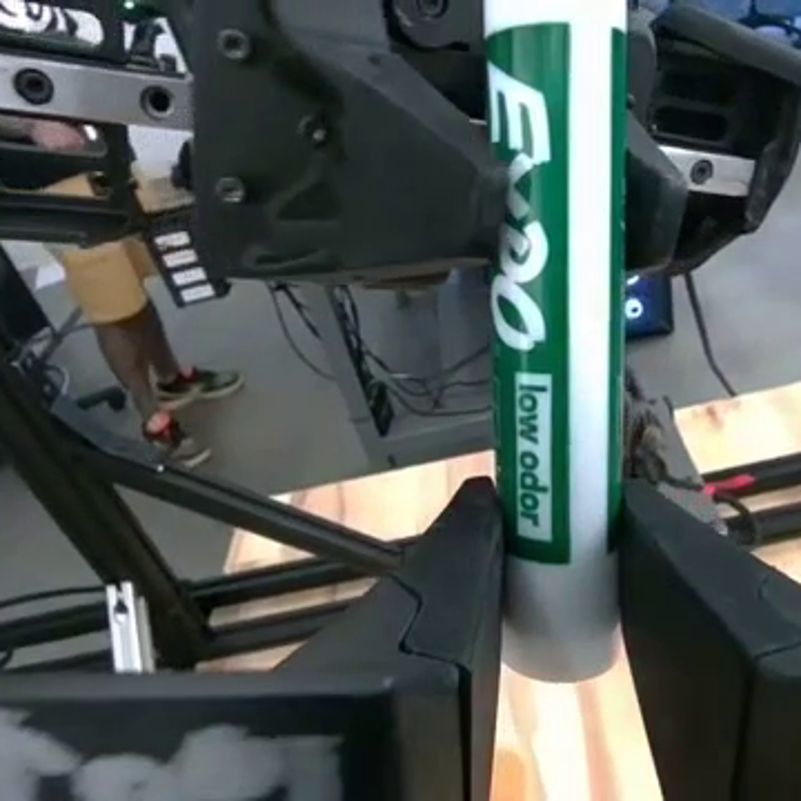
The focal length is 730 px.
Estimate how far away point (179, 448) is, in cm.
231.1
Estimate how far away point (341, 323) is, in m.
1.605
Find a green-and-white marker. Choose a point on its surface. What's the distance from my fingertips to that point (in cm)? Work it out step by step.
Where the fingertips would meet: pixel (569, 518), depth ≈ 10.9 cm
Green-and-white marker: pixel (552, 36), depth ≈ 8.3 cm
Forward = object depth - fingertip depth = 8.3 - 10.9 = -2.6 cm
Right of the fingertips ≈ -0.4 cm
Down from the fingertips ≈ -6.0 cm
Straight-line distance = sqrt(forward^2 + right^2 + down^2) = sqrt((-2.6)^2 + (-0.4)^2 + (-6.0)^2) = 6.6 cm
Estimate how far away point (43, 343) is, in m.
3.104
